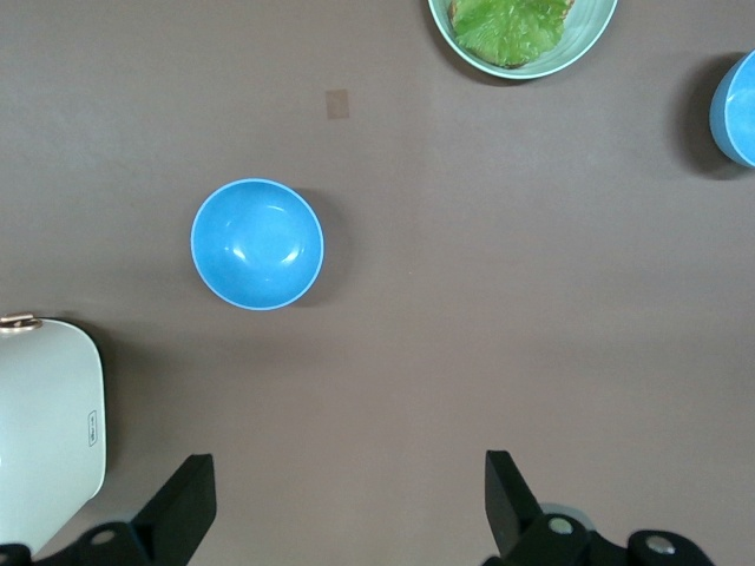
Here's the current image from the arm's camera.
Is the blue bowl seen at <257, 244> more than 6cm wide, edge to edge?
yes
